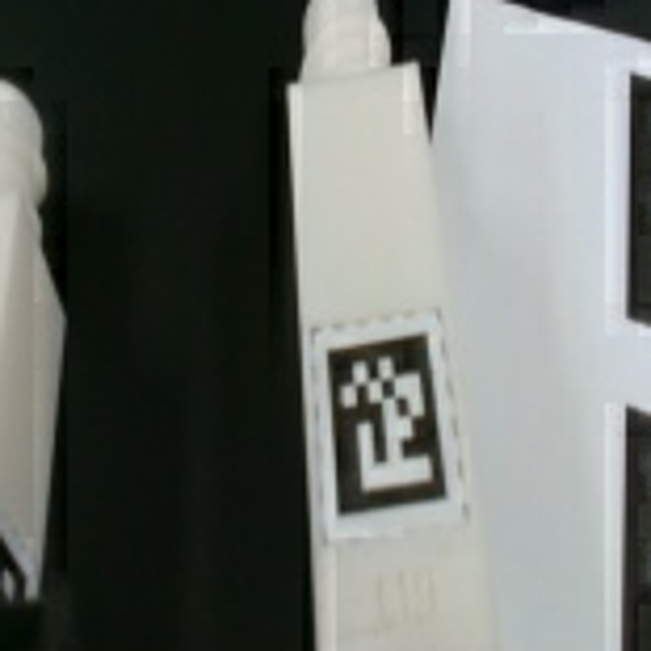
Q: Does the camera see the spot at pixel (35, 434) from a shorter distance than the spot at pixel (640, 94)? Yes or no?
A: Yes.
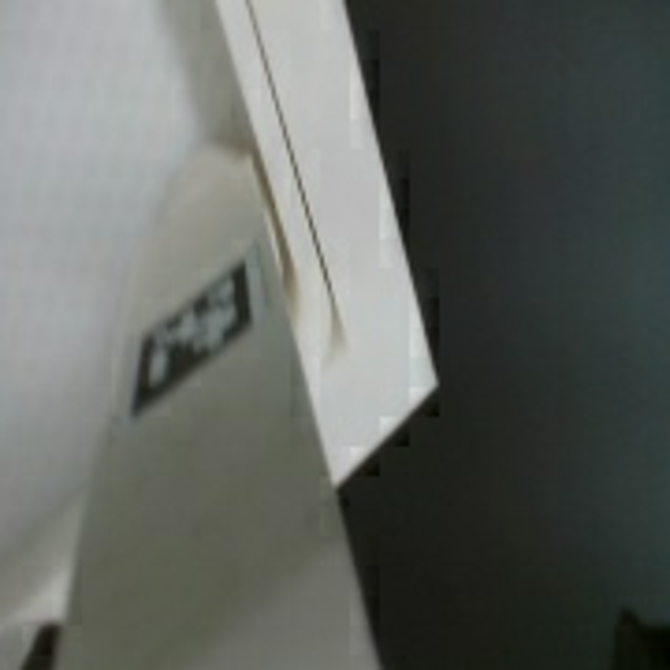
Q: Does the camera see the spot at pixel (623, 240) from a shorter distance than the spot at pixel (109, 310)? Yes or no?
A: No.
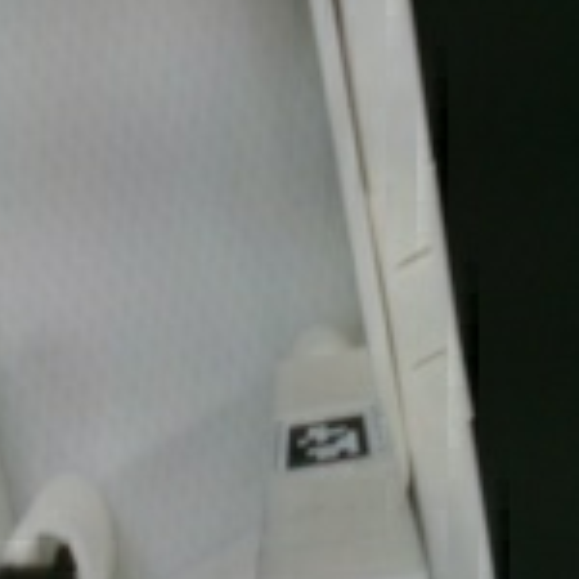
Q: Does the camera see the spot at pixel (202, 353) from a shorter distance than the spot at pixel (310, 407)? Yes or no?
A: No.
